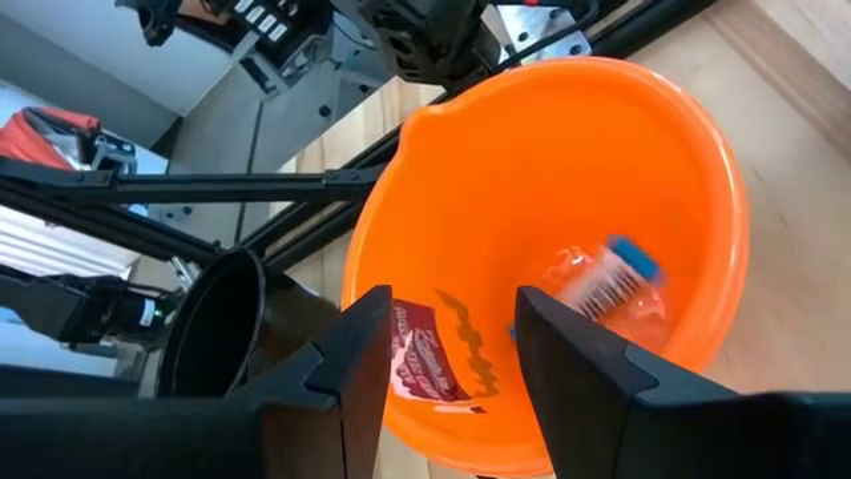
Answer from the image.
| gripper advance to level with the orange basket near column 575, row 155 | 11.9 centimetres |
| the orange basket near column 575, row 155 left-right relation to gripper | Right |
